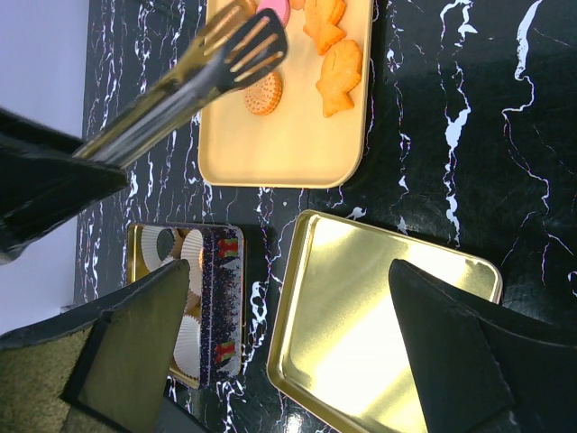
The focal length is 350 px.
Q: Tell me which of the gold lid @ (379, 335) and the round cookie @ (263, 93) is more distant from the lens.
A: the round cookie
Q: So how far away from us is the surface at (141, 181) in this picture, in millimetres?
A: about 545 millimetres
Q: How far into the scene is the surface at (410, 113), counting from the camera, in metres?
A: about 0.273 metres
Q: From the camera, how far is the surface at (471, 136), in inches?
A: about 9.6 inches
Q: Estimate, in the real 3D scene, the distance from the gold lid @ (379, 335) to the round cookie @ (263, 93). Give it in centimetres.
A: about 25.3 centimetres
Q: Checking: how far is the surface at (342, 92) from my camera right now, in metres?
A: about 0.297 metres
